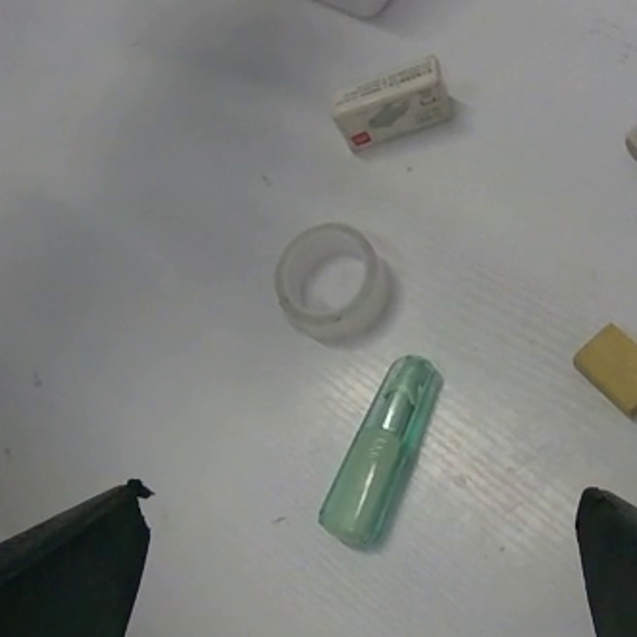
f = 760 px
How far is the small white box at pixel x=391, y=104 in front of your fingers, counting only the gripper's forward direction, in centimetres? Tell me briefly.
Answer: Estimated 25.4cm.
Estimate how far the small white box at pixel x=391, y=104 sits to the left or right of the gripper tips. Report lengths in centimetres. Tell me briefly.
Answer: Looks like 0.6cm to the right.
